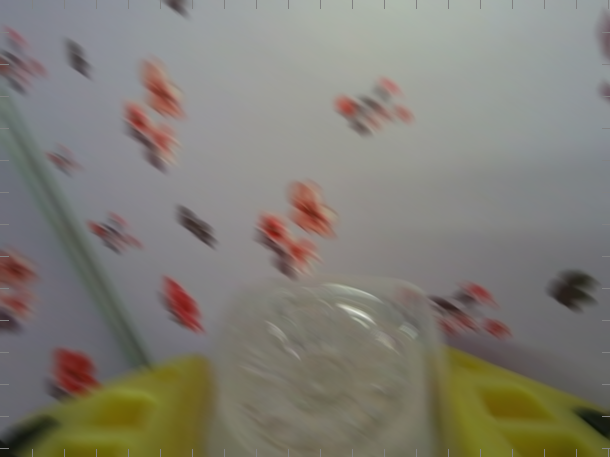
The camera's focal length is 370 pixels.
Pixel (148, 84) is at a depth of 46.7 centimetres.
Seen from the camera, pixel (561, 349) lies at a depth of 38.1 centimetres.
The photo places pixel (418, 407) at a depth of 8.9 centimetres.
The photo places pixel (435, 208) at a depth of 37.5 centimetres.
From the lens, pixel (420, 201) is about 37.8 centimetres away.
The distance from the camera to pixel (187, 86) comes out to 44.2 centimetres.
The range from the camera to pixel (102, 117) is 53.3 centimetres.
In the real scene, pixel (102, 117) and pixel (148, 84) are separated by 11.8 centimetres, point to point.
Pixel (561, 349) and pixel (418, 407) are 38.6 centimetres apart.
